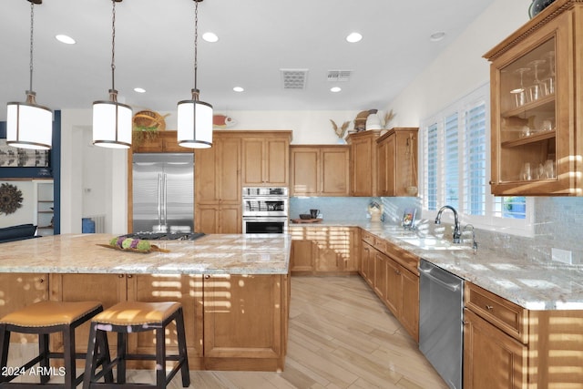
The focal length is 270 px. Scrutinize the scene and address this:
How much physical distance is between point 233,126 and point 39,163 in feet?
13.7

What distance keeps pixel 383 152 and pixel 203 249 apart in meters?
3.00

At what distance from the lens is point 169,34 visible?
2721 mm

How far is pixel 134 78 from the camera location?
3738mm

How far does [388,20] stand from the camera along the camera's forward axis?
2500 mm

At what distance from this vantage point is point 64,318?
1.61 m

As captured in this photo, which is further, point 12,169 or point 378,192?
point 12,169

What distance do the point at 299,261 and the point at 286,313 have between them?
246 cm

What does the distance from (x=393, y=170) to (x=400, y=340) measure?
2.10 meters

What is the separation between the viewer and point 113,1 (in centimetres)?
225

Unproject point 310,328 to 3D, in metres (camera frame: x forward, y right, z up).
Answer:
(2.77, 0.19, -1.36)

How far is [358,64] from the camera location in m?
3.31

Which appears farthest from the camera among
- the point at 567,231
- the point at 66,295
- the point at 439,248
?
the point at 439,248

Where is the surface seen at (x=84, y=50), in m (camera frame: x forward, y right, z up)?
(3.03, -2.31, 1.60)

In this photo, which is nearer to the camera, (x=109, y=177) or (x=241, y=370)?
(x=241, y=370)

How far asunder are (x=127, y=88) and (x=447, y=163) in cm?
450

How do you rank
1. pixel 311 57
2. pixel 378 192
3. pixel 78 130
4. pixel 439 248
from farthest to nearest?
pixel 78 130
pixel 378 192
pixel 311 57
pixel 439 248

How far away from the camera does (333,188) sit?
4902mm

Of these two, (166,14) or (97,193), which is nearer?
(166,14)

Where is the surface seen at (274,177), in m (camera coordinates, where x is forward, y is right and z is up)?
(4.57, -0.28, 0.29)

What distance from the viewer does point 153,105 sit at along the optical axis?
15.9ft

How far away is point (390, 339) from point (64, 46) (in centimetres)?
452

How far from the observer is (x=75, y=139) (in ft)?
16.7
